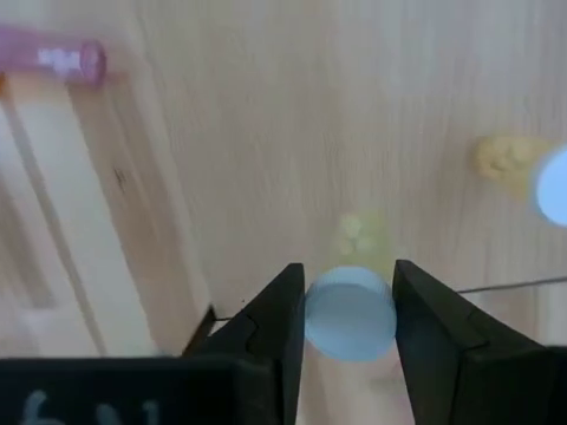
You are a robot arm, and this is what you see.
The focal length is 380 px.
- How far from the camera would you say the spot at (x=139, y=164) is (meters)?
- 0.236 meters.
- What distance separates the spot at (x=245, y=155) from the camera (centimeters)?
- 18.3 centimeters.
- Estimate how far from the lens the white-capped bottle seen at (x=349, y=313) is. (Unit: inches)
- 3.6 inches.
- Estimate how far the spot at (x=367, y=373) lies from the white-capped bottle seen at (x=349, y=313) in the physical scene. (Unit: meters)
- 0.196 meters.
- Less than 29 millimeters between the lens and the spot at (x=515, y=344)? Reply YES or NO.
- NO.
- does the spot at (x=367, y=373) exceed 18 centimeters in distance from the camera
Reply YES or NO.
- YES.
